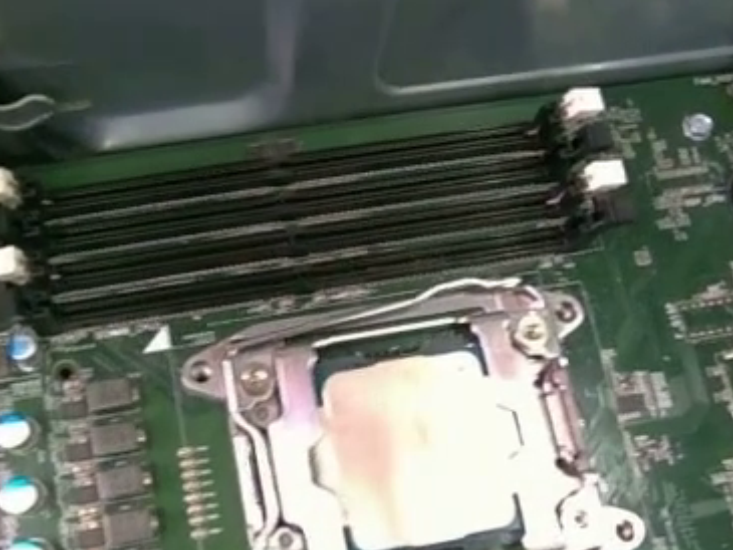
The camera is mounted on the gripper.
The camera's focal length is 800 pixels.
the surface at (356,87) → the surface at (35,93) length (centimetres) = 7.9
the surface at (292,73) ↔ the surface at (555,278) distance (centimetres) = 8.5
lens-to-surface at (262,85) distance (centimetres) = 20.3
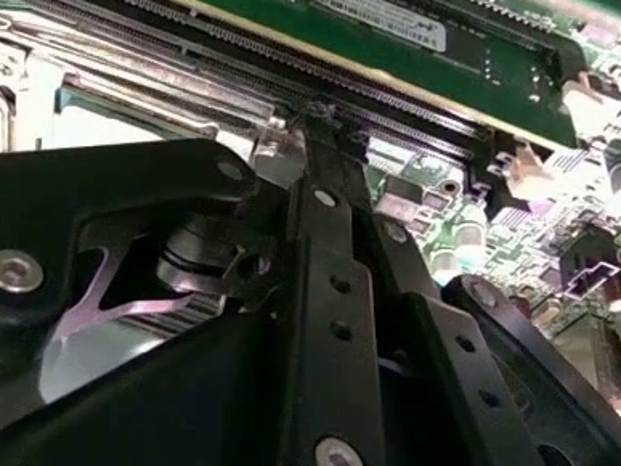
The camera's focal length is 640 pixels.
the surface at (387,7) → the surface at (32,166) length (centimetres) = 6.7
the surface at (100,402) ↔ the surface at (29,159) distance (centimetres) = 4.0
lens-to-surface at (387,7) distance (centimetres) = 11.4
